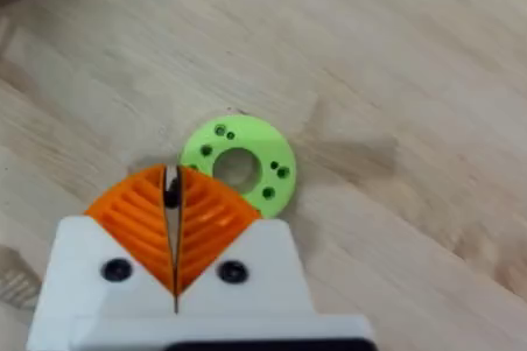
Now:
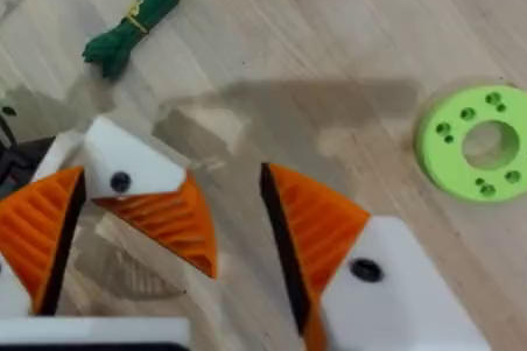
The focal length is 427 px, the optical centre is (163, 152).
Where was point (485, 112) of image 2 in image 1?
[220, 143]
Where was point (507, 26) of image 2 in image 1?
[214, 63]
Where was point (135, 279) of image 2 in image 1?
out of view
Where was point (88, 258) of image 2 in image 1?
out of view
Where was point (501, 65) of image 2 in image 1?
[225, 97]
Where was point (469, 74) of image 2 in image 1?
[202, 113]
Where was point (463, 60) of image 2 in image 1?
[192, 102]
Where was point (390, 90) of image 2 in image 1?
[143, 149]
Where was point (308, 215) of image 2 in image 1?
on the gripper
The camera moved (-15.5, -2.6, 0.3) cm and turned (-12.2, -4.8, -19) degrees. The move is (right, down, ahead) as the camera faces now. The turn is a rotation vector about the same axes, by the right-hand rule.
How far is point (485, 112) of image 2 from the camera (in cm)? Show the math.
Same point in image 1: (220, 143)
Lens distortion: small
Without the rotation = (220, 143) rotated by (12.2, 4.8, 19) degrees = (273, 77)
Parallax in x = 273 - 485 = -212 px
Pixels from centre = 273 - 163 = 110 px
Depth = (focal length * move right - pixels from centre * move ahead) / parallax = (427 * (-15.5) - 110 * 0.3) / (-212) = (-6618.5 - 33) / (-212) = -6651.5 / (-212) = 31.4 cm
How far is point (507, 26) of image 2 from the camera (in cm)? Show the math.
Same point in image 1: (214, 63)
Lens distortion: small
Without the rotation = (214, 63) rotated by (12.2, 4.8, 19) degrees = (299, -8)
Parallax in x = 299 - 507 = -208 px
Pixels from centre = 299 - 163 = 136 px
Depth = (focal length * move right - pixels from centre * move ahead) / parallax = (427 * (-15.5) - 136 * 0.3) / (-208) = (-6618.5 - 40.8) / (-208) = -6659.3 / (-208) = 32.0 cm
